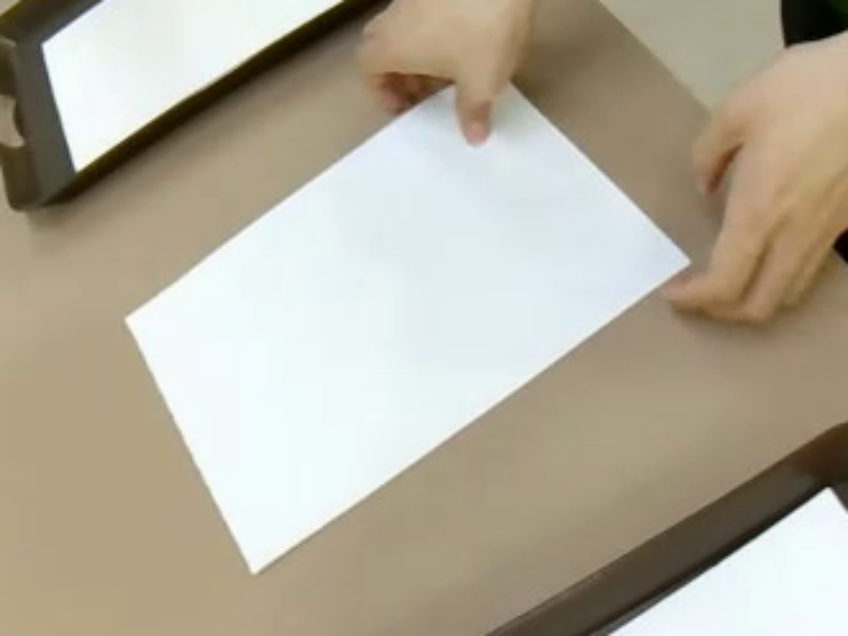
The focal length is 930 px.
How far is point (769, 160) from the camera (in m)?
0.391
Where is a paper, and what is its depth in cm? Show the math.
Location: (436, 267)
Opposite edges: (189, 448), (587, 159)
Span in pixels = √((587 - 189)² + (448 - 159)²) = 492 px
Actual span ≈ 29.4 cm
Distance = focal length × actual span / span in pixels = 930 × 29.4 / 492 = 55.6 cm
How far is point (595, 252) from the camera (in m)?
0.507
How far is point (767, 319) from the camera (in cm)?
45.9
